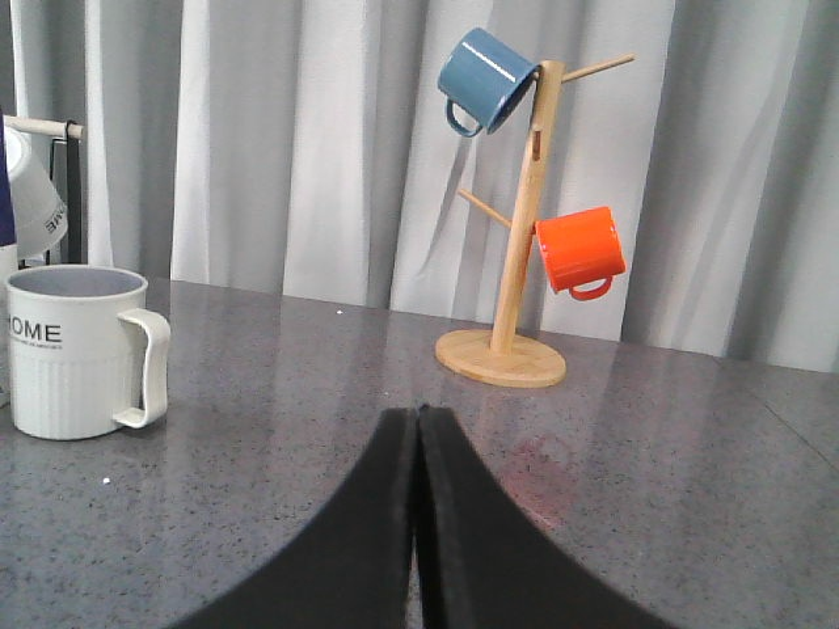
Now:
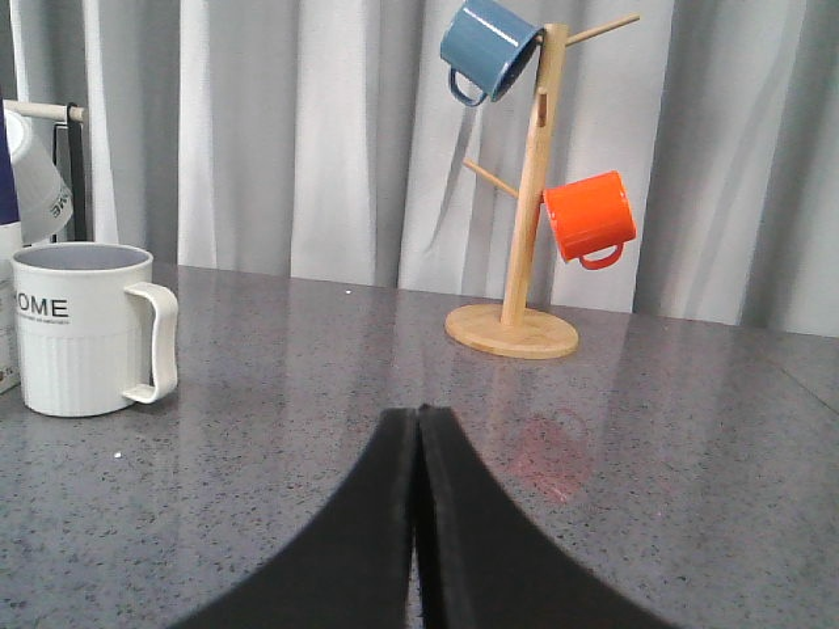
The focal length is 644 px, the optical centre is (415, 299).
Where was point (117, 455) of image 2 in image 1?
[105, 480]
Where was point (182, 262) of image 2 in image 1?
[175, 278]
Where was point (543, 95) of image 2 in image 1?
[538, 131]
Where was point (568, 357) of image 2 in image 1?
[555, 386]
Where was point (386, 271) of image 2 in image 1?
[378, 292]
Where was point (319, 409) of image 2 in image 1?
[307, 436]
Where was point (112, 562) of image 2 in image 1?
[97, 594]
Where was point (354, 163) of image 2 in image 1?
[350, 185]
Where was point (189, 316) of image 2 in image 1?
[180, 335]
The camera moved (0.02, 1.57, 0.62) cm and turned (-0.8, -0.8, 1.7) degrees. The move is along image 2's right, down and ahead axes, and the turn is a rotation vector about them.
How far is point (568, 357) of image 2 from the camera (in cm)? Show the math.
Match in image 1: (555, 386)
Lens distortion: small
With the camera's turn undone = (555, 386) rotated by (0.8, 0.8, -1.7) degrees = (567, 373)
Disparity in y = 373 − 357 = 16 px
Pixels from centre = 373 − 299 = 74 px
Depth = (focal length × move down − pixels from centre × move ahead) / disparity = (644 × 1.57 − 74 × 0.62) / 16 = (1011.08 − 45.88) / 16 = 965.2 / 16 = 60.3 cm
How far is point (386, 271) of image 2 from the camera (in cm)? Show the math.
Match in image 1: (378, 292)
Lens distortion: small
With the camera's turn undone = (378, 292) rotated by (0.8, 0.8, -1.7) degrees = (387, 284)
Disparity in y = 284 − 271 = 13 px
Pixels from centre = 284 − 299 = -15 px
Depth = (focal length × move down − pixels from centre × move ahead) / disparity = (644 × 1.57 − (-15) × 0.62) / 13 = (1011.08 − (-9.3)) / 13 = 1020.38 / 13 = 78.5 cm
